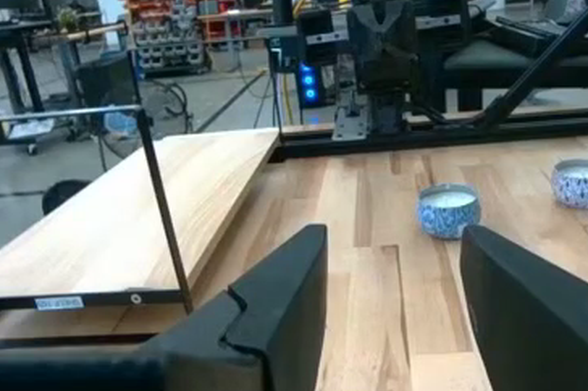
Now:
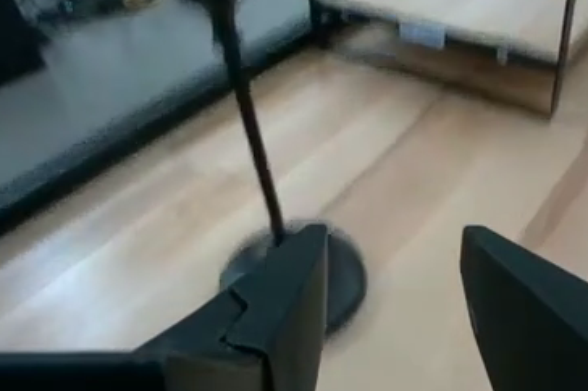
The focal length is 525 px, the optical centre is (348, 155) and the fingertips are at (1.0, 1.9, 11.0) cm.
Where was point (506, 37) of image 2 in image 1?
[134, 286]
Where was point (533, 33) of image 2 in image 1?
[157, 276]
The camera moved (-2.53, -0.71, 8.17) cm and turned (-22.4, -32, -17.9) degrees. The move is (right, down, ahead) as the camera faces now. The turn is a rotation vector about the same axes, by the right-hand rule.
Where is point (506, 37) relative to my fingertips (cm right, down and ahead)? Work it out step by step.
Match in image 1: (134, 286)
Lens distortion: small
Without the rotation = (134, 286) rotated by (22.4, 32, 17.9) degrees = (443, 52)
Disparity in x = 443 - 506 = -63 px
Pixels from centre = 443 - 348 = 95 px
Depth = (focal length · move right - pixels from centre · move ahead) / disparity = (525 · (-2.53) - 95 · 8.17) / (-63) = (-1328.25 - 776.15) / (-63) = -2104.4 / (-63) = 33.4 cm
Right of the camera = (x - centre x) · depth / focal length = (506 - 348) · 33.4 / 525 = 10.1 cm
Down from the camera = (y - centre y) · depth / focal length = (37 - 155) · 33.4 / 525 = -7.5 cm
Offset = (right, down, depth) - fingertips = (10.1, -7.5, 33.4) - (1.0, 1.9, 11.0) = (9.1, -9.4, 22.4) cm
Would closing now pinch that exact spot? no
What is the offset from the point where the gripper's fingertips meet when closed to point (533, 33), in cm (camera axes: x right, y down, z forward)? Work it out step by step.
Match in image 1: (157, 276)
Lens distortion: small
Without the rotation = (157, 276) rotated by (22.4, 32, 17.9) degrees = (465, 49)
Disparity in x = 465 - 533 = -68 px
Pixels from centre = 465 - 348 = 117 px
Depth = (focal length · move right - pixels from centre · move ahead) / disparity = (525 · (-2.53) - 117 · 8.17) / (-68) = (-1328.25 - 955.89) / (-68) = -2284.14 / (-68) = 33.6 cm
Right of the camera = (x - centre x) · depth / focal length = (533 - 348) · 33.6 / 525 = 11.8 cm
Down from the camera = (y - centre y) · depth / focal length = (33 - 155) · 33.6 / 525 = -7.8 cm
Offset = (right, down, depth) - fingertips = (11.8, -7.8, 33.6) - (1.0, 1.9, 11.0) = (10.8, -9.7, 22.6) cm
Would closing now pinch that exact spot? no
